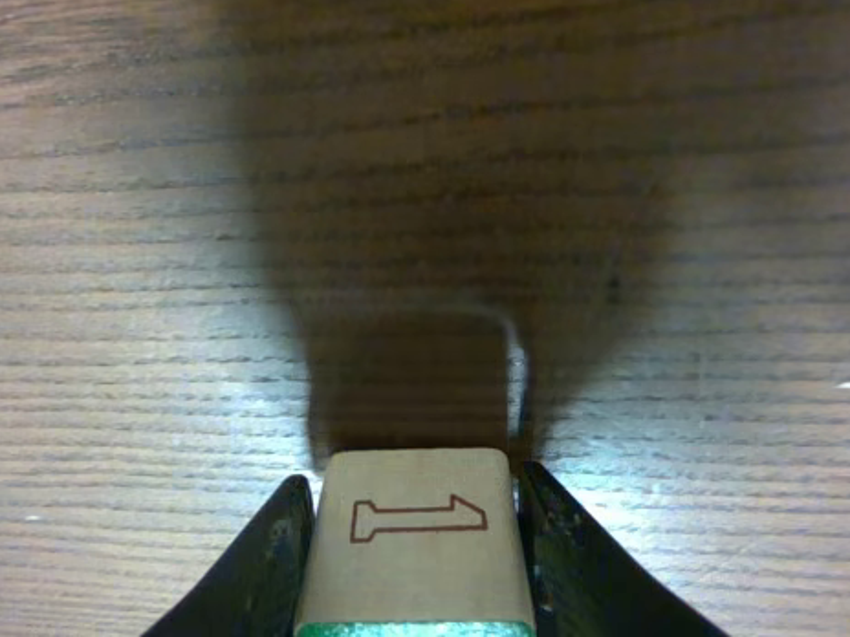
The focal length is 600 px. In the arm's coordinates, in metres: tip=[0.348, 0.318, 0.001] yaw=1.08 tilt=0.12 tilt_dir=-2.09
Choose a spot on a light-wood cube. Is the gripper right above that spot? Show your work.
Light-wood cube: at (411, 517)
Spot straight below the gripper: (406, 485)
Gap right in the image ≈ 0.003 m
Gap up in the image ≈ 0.009 m (measured in the arm's xy plane; from this camera angle, the point appears below the landing spot)
Image right, in the arm's axes = (cos(yaw), sin(yaw)) = (cos(1.08), sin(1.08)) = (0.471, 0.882)
Image up, in the arm's axes = (-sin(yaw), cos(yaw)) = (-0.882, 0.471)
Move = gap right · image right + gap up · image up = 0.003 · (0.471, 0.882) + 0.009 · (-0.882, 0.471) = (-0.007, 0.007) m
Target = tip + move = (0.348, 0.318) + (-0.007, 0.007) = (0.341, 0.325) m
Distance to move = √((-0.007)² + 0.007²) = 0.010 m
Lined up (within 0.02 m)? 0.010 < 0.02, so yes
